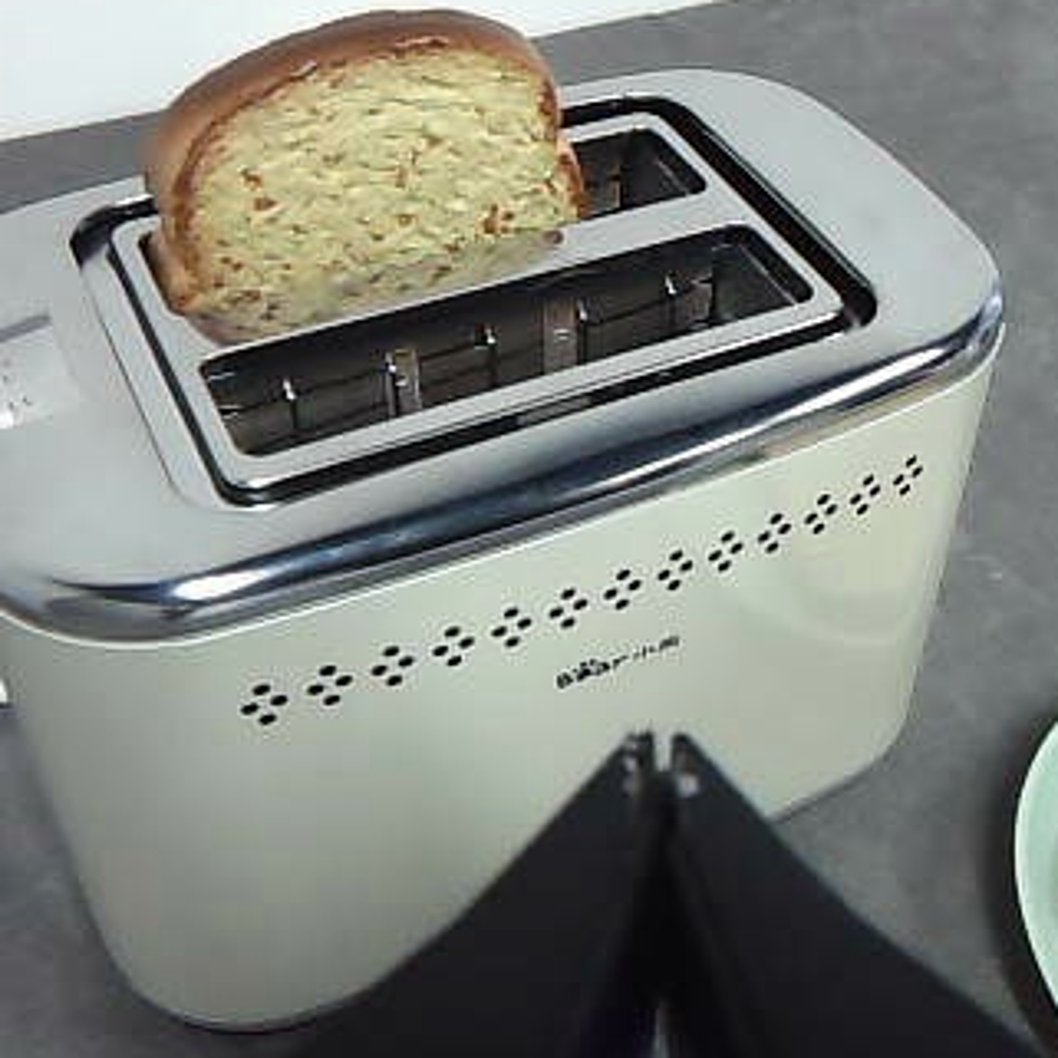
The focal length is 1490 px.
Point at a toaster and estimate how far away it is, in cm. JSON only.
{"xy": [327, 594], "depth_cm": 29.8}
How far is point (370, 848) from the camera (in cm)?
35.6
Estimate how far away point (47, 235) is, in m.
0.368
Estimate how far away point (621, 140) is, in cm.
41.2
